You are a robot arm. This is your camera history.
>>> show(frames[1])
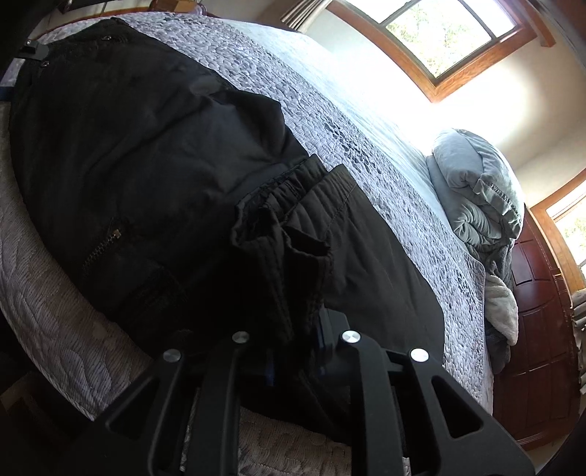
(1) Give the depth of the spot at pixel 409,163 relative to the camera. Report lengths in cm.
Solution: 84.6
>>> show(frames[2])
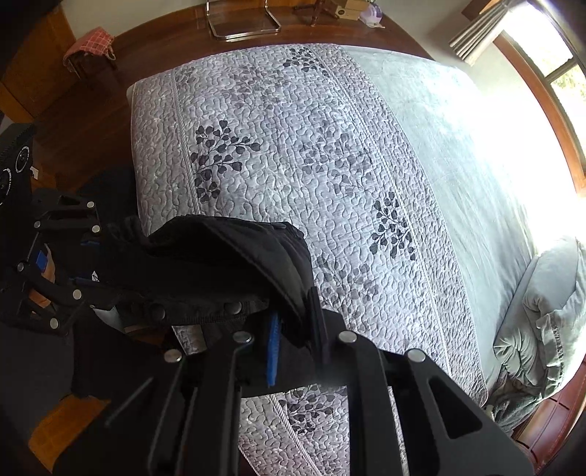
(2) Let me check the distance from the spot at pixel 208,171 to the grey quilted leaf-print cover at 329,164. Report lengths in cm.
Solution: 28.6
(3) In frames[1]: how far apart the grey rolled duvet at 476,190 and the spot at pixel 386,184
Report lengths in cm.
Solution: 65.1
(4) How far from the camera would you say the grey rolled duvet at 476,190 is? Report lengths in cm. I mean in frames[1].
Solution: 74.3
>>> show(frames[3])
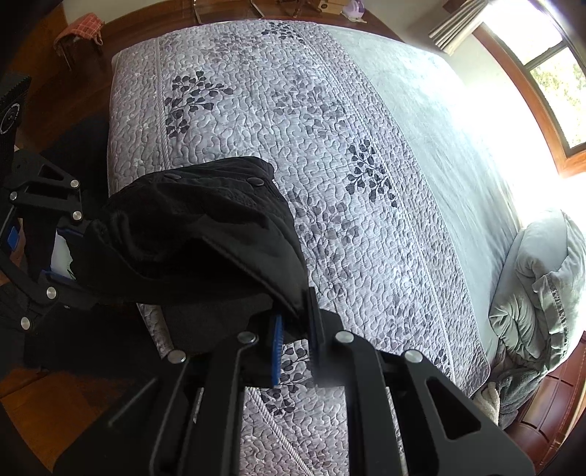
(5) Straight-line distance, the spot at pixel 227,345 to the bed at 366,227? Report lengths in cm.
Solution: 43.9
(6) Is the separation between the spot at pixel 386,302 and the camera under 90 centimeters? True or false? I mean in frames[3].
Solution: true
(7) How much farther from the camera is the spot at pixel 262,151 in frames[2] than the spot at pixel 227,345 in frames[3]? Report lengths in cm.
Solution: 41.6
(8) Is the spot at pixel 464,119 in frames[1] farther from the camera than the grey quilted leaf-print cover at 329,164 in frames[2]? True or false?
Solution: true
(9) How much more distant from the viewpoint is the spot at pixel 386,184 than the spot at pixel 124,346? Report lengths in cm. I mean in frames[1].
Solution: 40.0
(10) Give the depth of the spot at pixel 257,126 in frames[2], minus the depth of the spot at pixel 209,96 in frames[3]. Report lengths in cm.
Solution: 8.7
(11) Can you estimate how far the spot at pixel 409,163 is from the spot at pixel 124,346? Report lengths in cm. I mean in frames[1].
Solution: 104.1
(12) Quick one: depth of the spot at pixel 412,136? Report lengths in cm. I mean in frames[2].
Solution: 61.7
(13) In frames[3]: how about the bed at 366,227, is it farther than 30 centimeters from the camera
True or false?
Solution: true
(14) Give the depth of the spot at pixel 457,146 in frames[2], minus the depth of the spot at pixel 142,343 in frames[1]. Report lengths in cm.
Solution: 56.8
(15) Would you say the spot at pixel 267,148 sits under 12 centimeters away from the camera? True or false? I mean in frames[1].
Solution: false
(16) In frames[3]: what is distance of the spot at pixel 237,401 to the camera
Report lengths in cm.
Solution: 5.3
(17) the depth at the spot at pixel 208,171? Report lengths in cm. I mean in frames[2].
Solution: 45.8
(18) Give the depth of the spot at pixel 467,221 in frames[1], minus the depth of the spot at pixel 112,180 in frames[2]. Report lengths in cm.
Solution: 40.6
